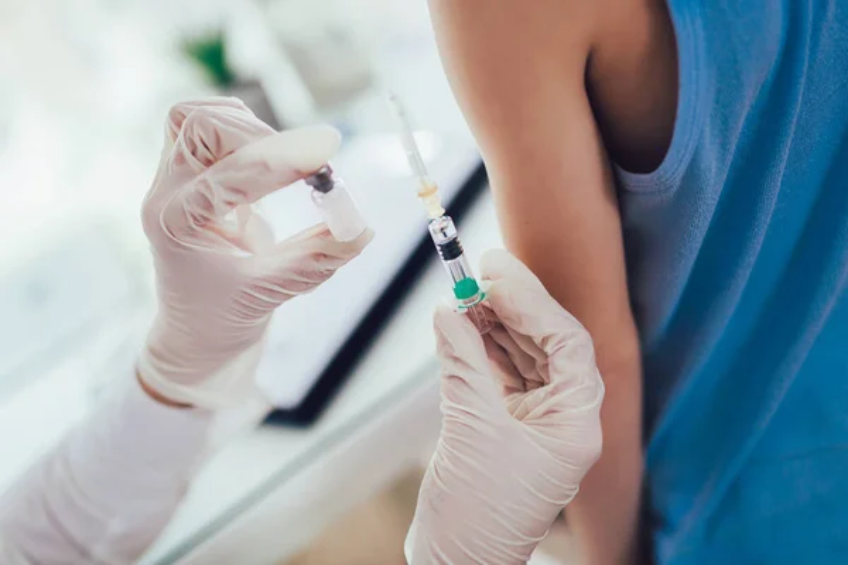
Q: Is the syringe barrel less than 0.23 m away from where the picture was taken? (yes/no)
A: no
Q: Depth to the vaccine vial at column 337, row 205, please.
A: 0.410 m
Q: Which one is more in the foreground, the spot at pixel column 482, row 65 or the white latex glove at column 226, row 247?
A: the spot at pixel column 482, row 65
Q: What is the depth value of the spot at pixel column 510, row 281?
A: 0.415 m
